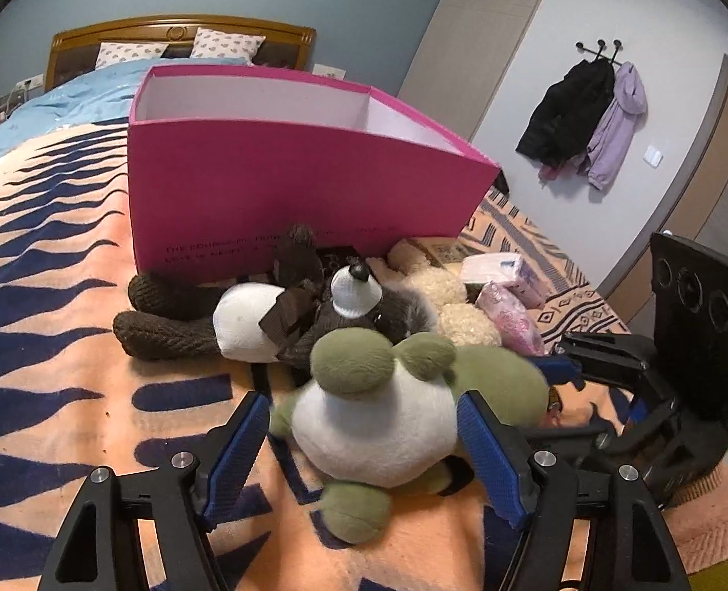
Q1. what is distance between the green frog plush near 373,423 and the open pink box near 286,193
Give it in millimetres.
A1. 130 mm

Q2. Between the open pink box near 286,193 and the green frog plush near 373,423, which is at greater depth?
A2. The open pink box

Q3. How far from the camera would you say pixel 475,487 is? Give it in millimetres.
A3. 144 mm

Q4. What's the distance to pixel 411,262 from the camera position? Give it in millimetres.
A4. 230 mm

Q5. Could you estimate how far pixel 192,165 is from the camera? Give it in millimetres.
A5. 125 mm

Q6. From where this photo was taken, how far away is pixel 591,93? Give it in millimetres.
A6. 945 mm

Q7. Which is the more distant of pixel 388,102 and pixel 432,379?
A7. Pixel 388,102

Q8. camera to pixel 286,65 distance pls
Give it in millimetres.
A8. 1589 mm

